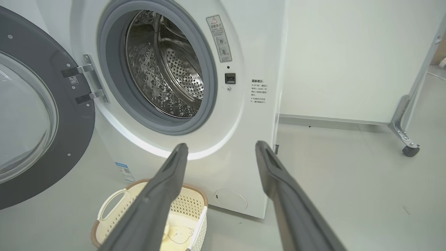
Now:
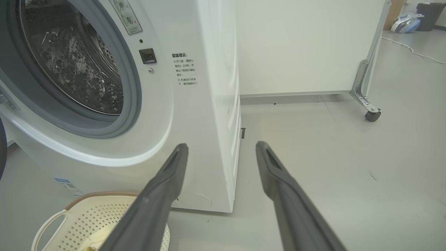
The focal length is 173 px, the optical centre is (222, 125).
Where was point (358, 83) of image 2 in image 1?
[397, 117]
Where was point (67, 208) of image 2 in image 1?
[127, 188]
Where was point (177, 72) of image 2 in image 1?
[251, 93]
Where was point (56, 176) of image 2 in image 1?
[117, 160]
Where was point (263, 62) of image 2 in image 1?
[303, 86]
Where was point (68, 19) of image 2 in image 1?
[149, 35]
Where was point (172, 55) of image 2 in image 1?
[252, 80]
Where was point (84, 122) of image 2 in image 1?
[157, 120]
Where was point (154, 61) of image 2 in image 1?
[234, 82]
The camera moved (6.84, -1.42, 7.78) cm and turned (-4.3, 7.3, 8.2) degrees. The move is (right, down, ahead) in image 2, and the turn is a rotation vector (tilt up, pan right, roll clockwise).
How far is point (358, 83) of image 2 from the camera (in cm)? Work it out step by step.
Same point in image 1: (397, 117)
Lens distortion: too large to triangulate
Estimated depth ≈ 84.5 cm
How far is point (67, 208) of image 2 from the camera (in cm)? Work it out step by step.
Same point in image 1: (127, 188)
Lens distortion: too large to triangulate
Estimated depth ≈ 43.7 cm
